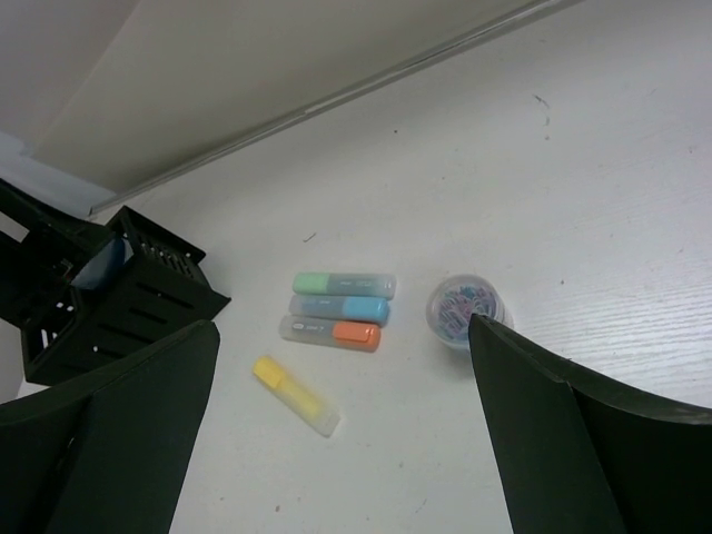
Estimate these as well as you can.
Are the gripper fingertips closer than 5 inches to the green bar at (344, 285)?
no

